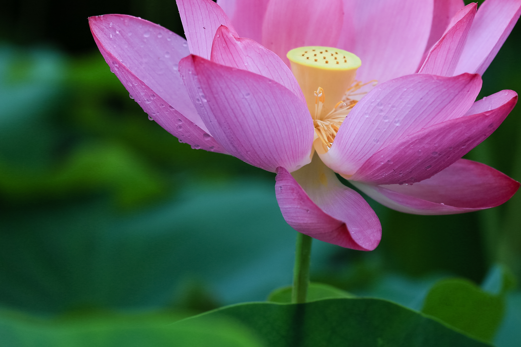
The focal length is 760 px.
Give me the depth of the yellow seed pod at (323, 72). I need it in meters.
0.412 m

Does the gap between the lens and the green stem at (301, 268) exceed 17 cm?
yep

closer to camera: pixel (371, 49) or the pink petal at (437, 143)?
the pink petal at (437, 143)

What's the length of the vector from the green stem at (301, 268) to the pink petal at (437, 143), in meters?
0.093 m

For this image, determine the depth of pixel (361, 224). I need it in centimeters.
37.9 cm

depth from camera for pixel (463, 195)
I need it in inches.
16.0 in

